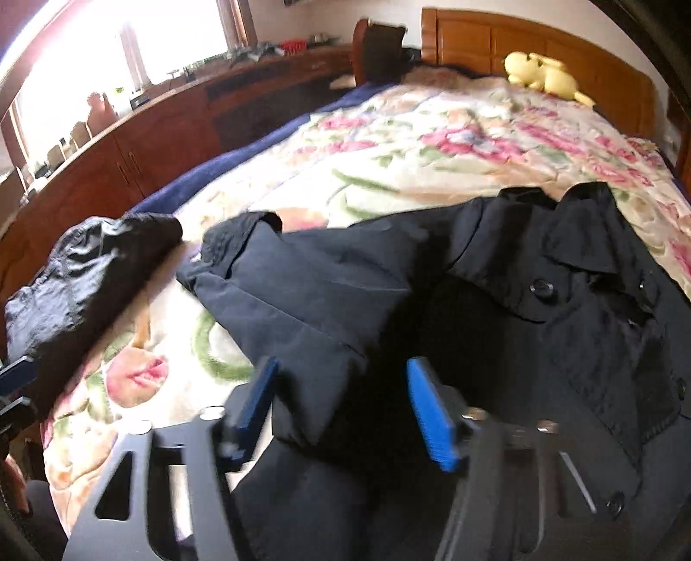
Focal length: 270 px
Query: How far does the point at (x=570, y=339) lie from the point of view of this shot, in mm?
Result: 135 millimetres.
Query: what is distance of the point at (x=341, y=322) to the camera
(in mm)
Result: 133 millimetres.
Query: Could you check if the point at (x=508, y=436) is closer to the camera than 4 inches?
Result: Yes.
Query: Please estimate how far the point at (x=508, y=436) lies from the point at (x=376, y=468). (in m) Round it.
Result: 0.09 metres.
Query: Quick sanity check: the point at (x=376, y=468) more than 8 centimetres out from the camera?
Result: Yes.
